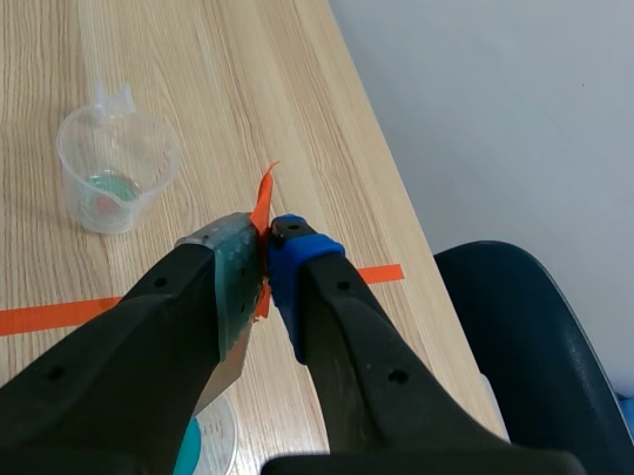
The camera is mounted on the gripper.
Q1. Can you tell if pixel column 422, row 197 is closer to the camera than pixel column 289, row 24? Write 1 for yes and 0 for no.
A1. 0

Q2. Can you tell if pixel column 615, row 431 is closer to the camera than pixel column 594, row 89? Write 1 for yes and 0 for no.
A2. 1

Q3. Can you tell if pixel column 612, row 6 is closer to the camera than pixel column 220, row 61? Write 1 for yes and 0 for no.
A3. 0

Q4. How much distance separates the camera from pixel column 523, row 216? Give it in cm. Leave out the unit.
A4. 117.6

Q5. Checking: how far is pixel column 289, row 24 from pixel column 612, row 6? Give it in cm. Leave out the unit.
A5. 55.0

Q6. Could you work out the distance between pixel column 220, row 61 and pixel column 615, row 431? Give it in cm. Leave out the unit.
A6. 64.9

